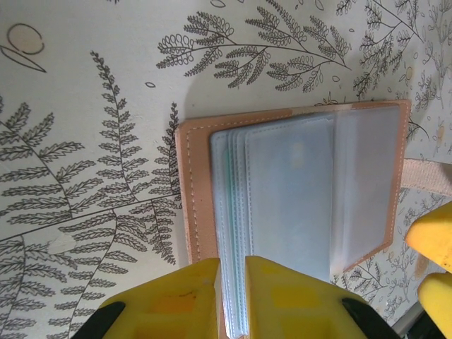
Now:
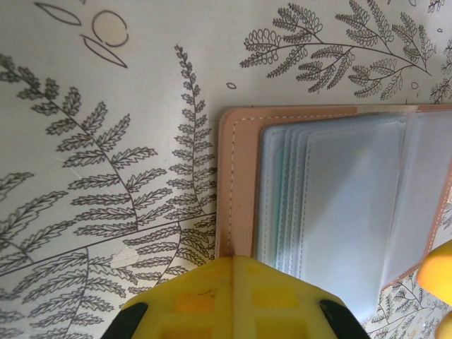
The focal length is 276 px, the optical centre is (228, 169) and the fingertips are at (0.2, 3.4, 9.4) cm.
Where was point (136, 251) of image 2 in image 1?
[73, 237]
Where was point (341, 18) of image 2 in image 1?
[251, 22]
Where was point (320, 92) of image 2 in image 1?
[241, 87]
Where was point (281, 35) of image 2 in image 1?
[194, 39]
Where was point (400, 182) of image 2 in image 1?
[337, 170]
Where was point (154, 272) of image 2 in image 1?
[93, 257]
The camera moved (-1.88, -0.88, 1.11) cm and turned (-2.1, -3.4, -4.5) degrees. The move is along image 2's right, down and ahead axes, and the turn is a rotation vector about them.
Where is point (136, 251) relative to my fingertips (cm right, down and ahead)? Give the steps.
In image 1: (73, 237)
Lens distortion: small
Without the rotation = (73, 237) rotated by (2.1, 3.4, 4.5) degrees = (91, 213)
Shift in x = 91 - 136 = -45 px
Pixels from centre = 91 - 228 = -137 px
Depth = (focal length * move right - pixels from centre * move ahead) / shift = (276 * (-1.88) - (-137) * 1.11) / (-45) = (-518.88 - (-152.07)) / (-45) = -366.81 / (-45) = 8.2 cm
Right of the camera = (x - centre x) * depth / focal length = (136 - 228) * 8.2 / 276 = -2.7 cm
Down from the camera = (y - centre y) * depth / focal length = (251 - 169) * 8.2 / 276 = 2.4 cm
From the fingertips = (right, down, depth) - fingertips = (-2.7, 2.4, 8.2) - (0.2, 3.4, 9.4) = (-2.9, -1.0, -1.2) cm
Between the fingers? maybe
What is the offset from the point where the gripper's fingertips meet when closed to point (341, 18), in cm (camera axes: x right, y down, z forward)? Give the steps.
In image 1: (251, 22)
Lens distortion: small
Without the rotation = (251, 22) rotated by (2.1, 3.4, 4.5) degrees = (280, 10)
Shift in x = 280 - 341 = -61 px
Pixels from centre = 280 - 228 = 52 px
Depth = (focal length * move right - pixels from centre * move ahead) / shift = (276 * (-1.88) - 52 * 1.11) / (-61) = (-518.88 - 57.72) / (-61) = -576.6 / (-61) = 9.5 cm
Right of the camera = (x - centre x) * depth / focal length = (341 - 228) * 9.5 / 276 = 3.9 cm
Down from the camera = (y - centre y) * depth / focal length = (18 - 169) * 9.5 / 276 = -5.2 cm
From the fingertips = (right, down, depth) - fingertips = (3.9, -5.2, 9.5) - (0.2, 3.4, 9.4) = (3.7, -8.6, 0.1) cm
Between the fingers? no
